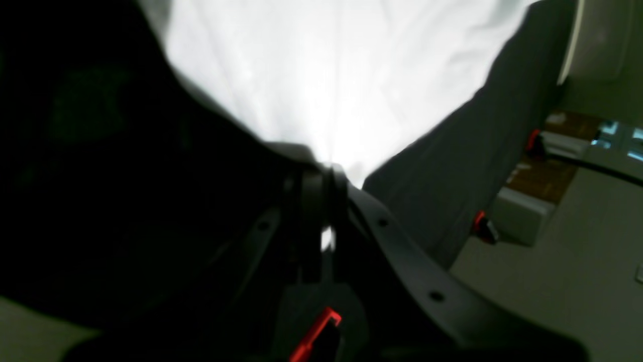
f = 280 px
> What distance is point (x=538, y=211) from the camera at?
about 153.0 cm
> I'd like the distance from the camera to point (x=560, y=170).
about 160.2 cm
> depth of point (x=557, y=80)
about 58.9 cm
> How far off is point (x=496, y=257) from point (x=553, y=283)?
about 30.4 cm
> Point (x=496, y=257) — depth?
about 175.5 cm
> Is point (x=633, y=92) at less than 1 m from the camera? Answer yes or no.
yes
